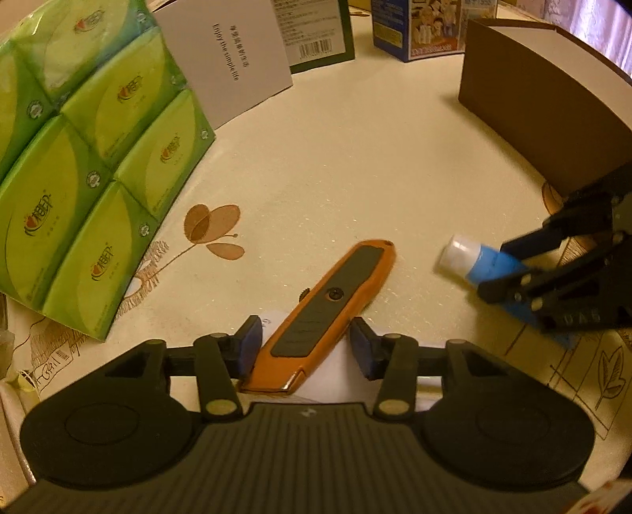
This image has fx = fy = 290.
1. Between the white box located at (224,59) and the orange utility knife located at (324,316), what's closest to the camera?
the orange utility knife
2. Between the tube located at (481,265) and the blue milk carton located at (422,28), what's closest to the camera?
the tube
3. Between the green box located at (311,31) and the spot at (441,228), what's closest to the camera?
the spot at (441,228)
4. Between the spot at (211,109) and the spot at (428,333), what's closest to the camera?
the spot at (428,333)
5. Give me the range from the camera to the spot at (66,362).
8.7 inches
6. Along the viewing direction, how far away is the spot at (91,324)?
8.2 inches
